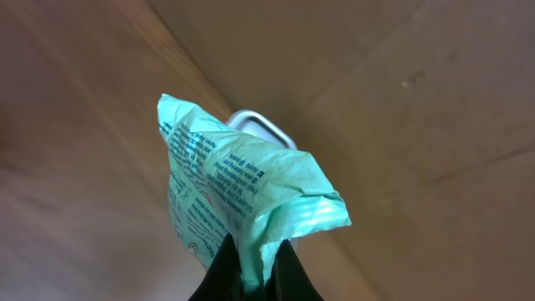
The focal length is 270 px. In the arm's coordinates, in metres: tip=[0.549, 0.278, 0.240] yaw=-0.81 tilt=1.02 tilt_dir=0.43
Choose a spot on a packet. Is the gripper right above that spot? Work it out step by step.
Packet: at (238, 196)
Where the gripper would land: (264, 248)
Offset right in the picture ≈ -0.015 m
Offset up in the picture ≈ 0.013 m
Picture right, in the arm's axes = (cos(yaw), sin(yaw)) = (cos(-0.81), sin(-0.81)) = (0.689, -0.724)
Picture up, in the arm's axes = (-sin(yaw), cos(yaw)) = (0.724, 0.689)
Move = offset right × picture right + offset up × picture up = -0.015 × (0.689, -0.724) + 0.013 × (0.724, 0.689) = (-0.001, 0.020) m
New position = tip + move = (0.549, 0.278) + (-0.001, 0.020) = (0.548, 0.298) m
Distance to move = √((-0.001)² + 0.020²) = 0.02002 m
Lined up (within 0.02 m)? 0.02002 ≥ 0.02, so no
